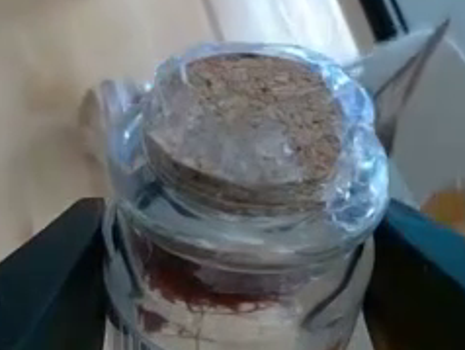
- the cork stopper at [245, 133] - width: 26 mm.
- camera-to-cork stopper at [245, 133] distance: 81 mm.
